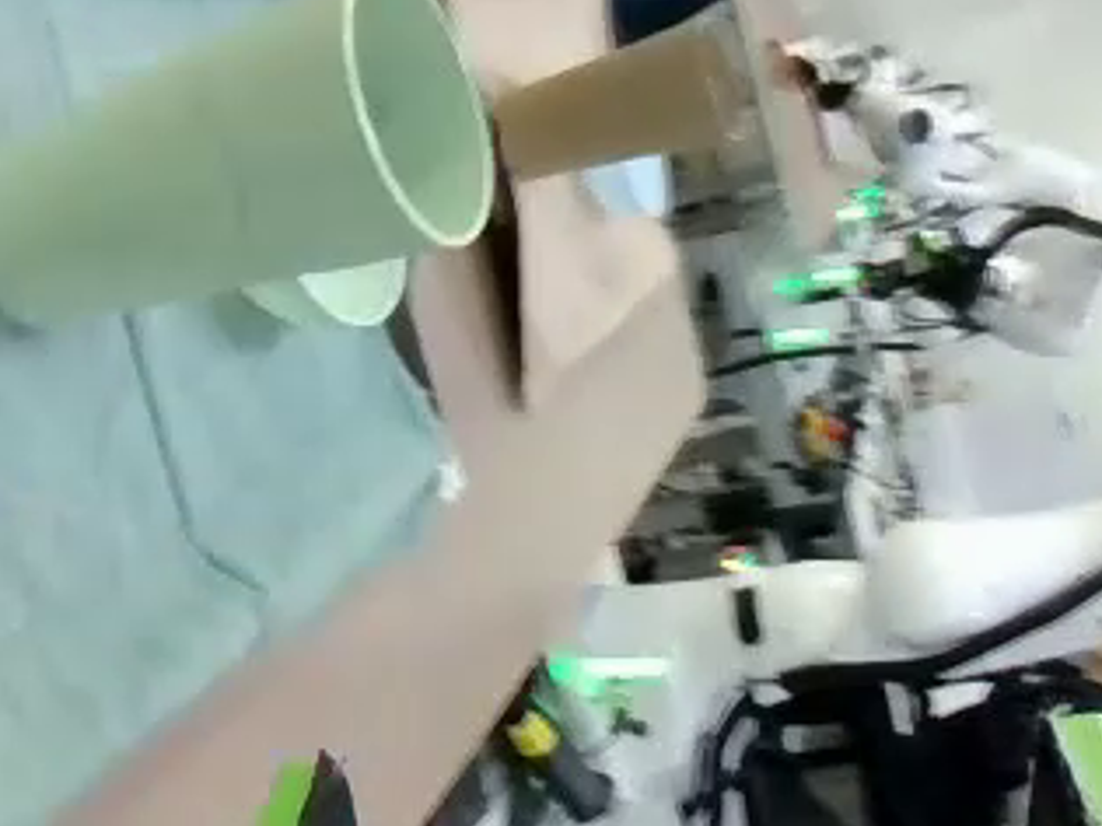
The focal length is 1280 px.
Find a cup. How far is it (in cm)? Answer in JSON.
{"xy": [313, 141], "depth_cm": 32.5}
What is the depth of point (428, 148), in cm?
40.2
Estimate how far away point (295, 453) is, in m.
0.544
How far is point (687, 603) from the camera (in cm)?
116.9
